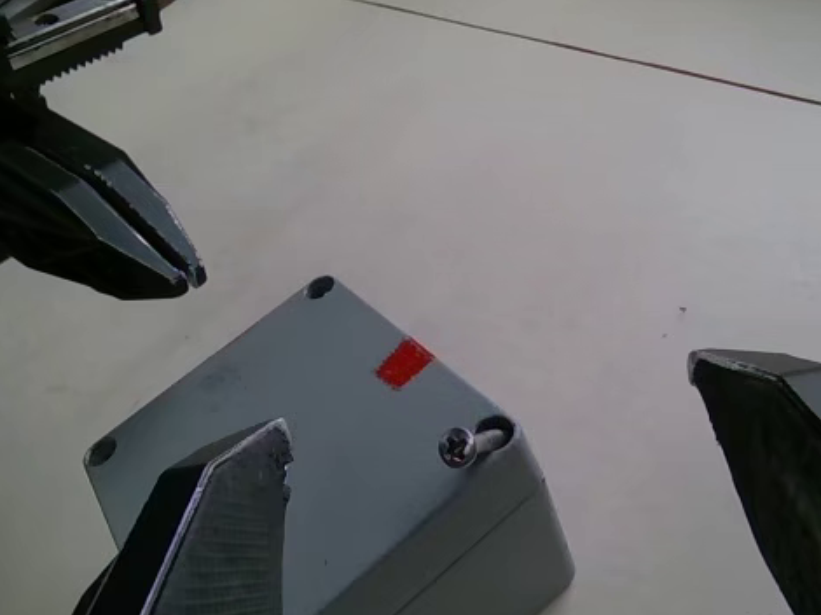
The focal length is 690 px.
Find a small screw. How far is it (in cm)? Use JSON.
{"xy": [462, 446], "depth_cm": 12.2}
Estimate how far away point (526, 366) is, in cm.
20.4
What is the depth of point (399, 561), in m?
0.119
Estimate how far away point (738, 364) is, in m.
0.086
